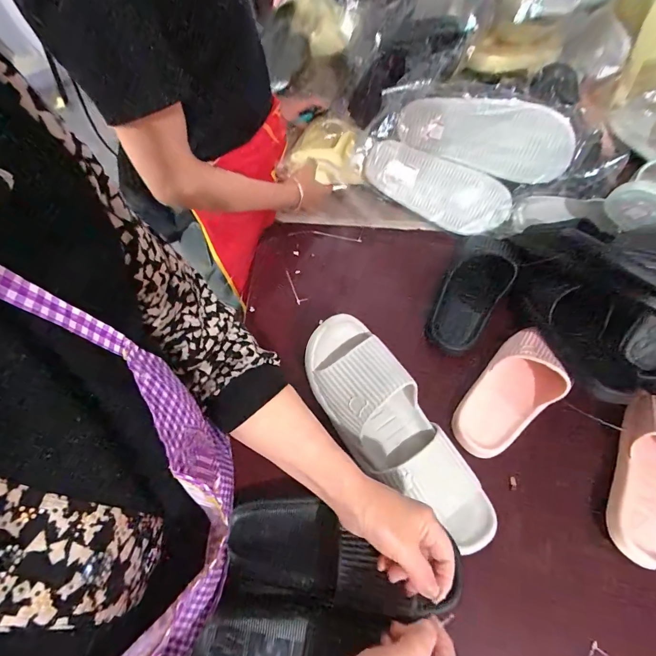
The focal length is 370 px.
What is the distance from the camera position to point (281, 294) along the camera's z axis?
0.685 meters

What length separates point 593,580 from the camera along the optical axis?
0.463 m

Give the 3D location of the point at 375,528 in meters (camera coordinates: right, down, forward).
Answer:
(0.043, 0.182, 0.341)

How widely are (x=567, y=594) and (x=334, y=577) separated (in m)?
0.290

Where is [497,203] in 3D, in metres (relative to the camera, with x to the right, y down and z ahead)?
(0.313, -0.230, 0.694)

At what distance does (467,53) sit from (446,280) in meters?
0.397

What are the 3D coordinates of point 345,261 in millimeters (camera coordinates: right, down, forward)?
(34, -127, 709)

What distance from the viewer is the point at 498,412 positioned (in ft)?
1.784

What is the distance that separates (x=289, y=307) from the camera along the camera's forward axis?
0.679 m

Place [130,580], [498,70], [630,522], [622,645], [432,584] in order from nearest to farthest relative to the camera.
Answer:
[130,580] → [432,584] → [622,645] → [630,522] → [498,70]

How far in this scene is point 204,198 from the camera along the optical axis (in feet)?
1.705

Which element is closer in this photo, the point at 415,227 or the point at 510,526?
the point at 510,526

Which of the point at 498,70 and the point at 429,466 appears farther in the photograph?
the point at 498,70

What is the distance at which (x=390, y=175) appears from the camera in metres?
0.707

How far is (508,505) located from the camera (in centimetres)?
51.0

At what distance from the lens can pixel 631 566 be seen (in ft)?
1.527

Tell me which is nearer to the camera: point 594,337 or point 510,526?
point 510,526

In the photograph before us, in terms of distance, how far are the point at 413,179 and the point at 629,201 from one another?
35.0 cm

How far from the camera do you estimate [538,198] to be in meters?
0.686

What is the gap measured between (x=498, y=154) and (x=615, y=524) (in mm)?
591

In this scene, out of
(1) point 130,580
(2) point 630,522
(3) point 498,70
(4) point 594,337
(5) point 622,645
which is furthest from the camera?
(3) point 498,70

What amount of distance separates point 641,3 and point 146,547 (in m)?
1.226

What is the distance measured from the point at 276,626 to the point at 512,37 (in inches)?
42.69
